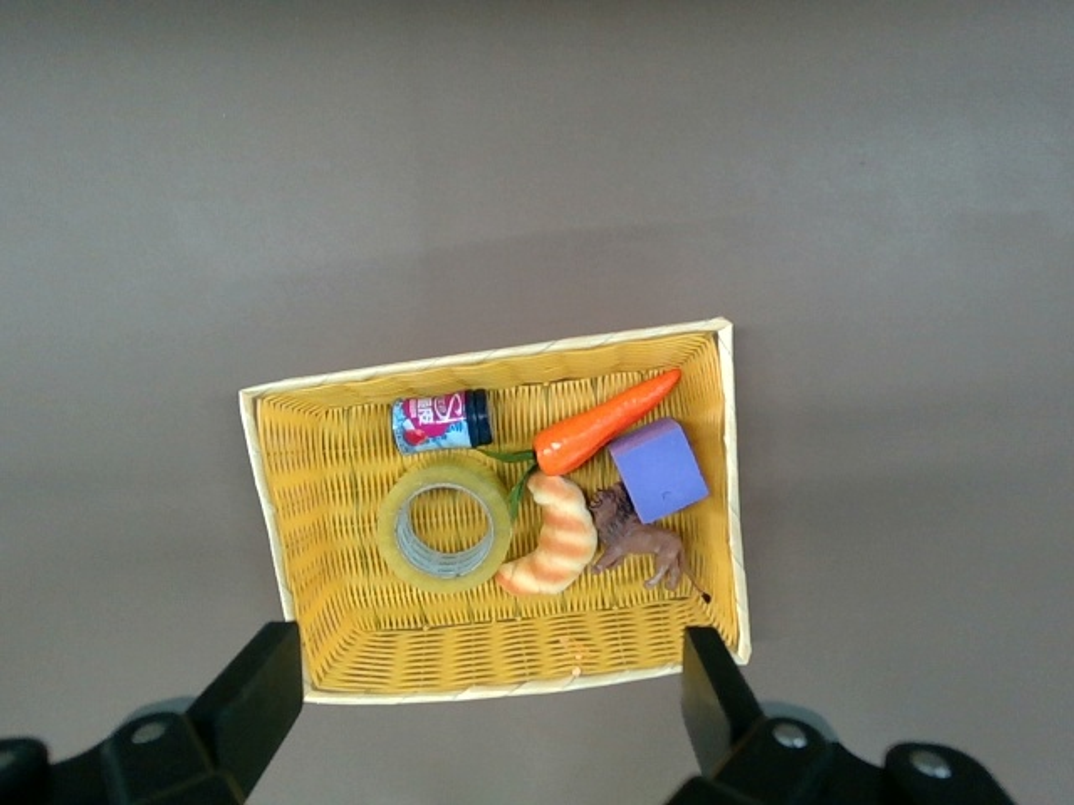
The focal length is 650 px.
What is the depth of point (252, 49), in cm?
53.0
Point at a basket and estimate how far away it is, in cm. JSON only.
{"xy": [386, 641], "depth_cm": 60.1}
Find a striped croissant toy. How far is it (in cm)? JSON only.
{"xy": [546, 571], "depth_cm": 56.2}
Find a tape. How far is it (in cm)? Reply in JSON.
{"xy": [433, 571], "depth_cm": 55.3}
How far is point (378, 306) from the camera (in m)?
0.562
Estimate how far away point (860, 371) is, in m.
0.569
